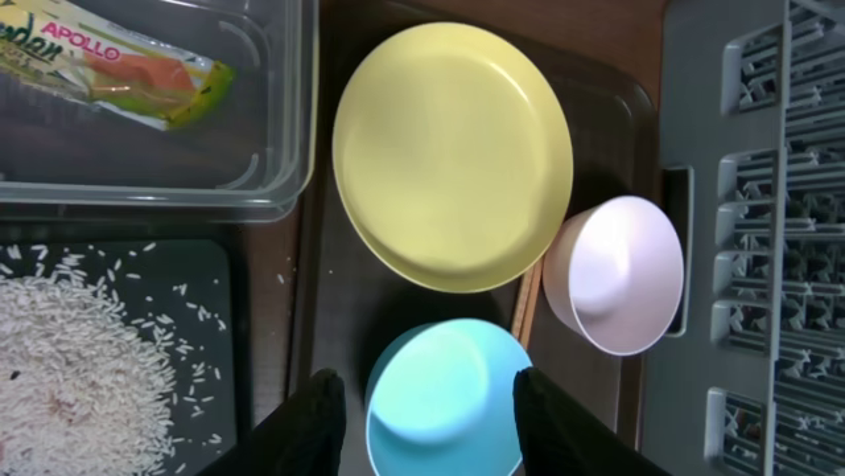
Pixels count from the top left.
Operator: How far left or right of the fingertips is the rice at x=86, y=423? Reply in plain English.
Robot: 18.1 cm left, roughly.
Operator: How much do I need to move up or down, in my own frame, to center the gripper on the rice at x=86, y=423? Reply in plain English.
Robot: Moving 11.6 cm down aligns it.
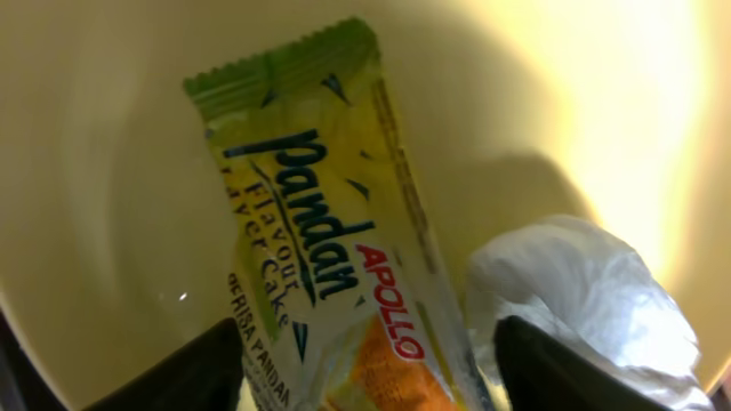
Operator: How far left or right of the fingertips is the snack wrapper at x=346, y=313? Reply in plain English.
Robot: 0.4 cm left, roughly.
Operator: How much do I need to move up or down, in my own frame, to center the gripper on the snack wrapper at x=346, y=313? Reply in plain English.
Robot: Moving 1.4 cm up aligns it.
